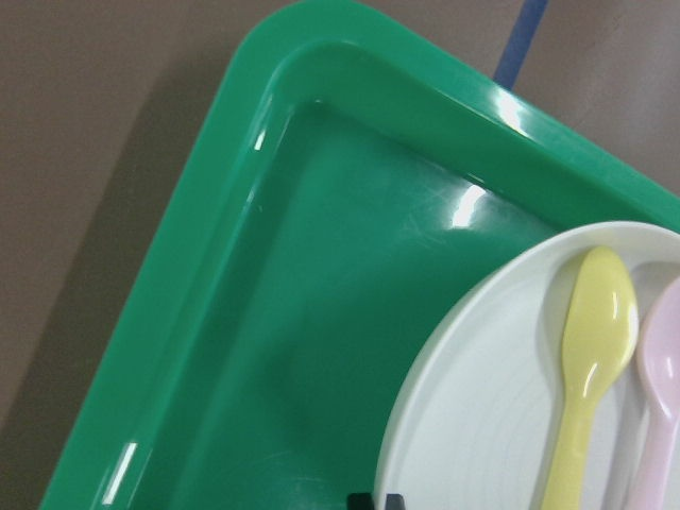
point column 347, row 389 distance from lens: 187 millimeters
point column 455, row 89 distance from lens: 158 millimeters
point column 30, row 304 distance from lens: 153 millimeters
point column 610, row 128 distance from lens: 228 millimeters
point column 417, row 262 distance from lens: 194 millimeters
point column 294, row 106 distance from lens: 172 millimeters
